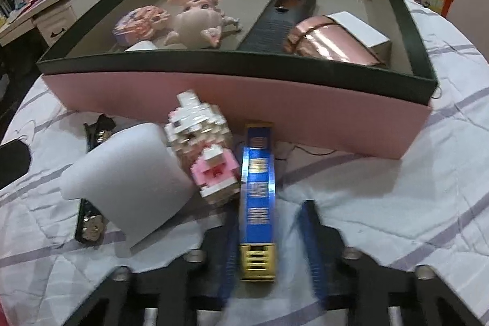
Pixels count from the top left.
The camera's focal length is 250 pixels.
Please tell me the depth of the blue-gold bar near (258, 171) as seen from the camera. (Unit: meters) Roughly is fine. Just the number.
0.12

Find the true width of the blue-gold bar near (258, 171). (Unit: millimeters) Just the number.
15

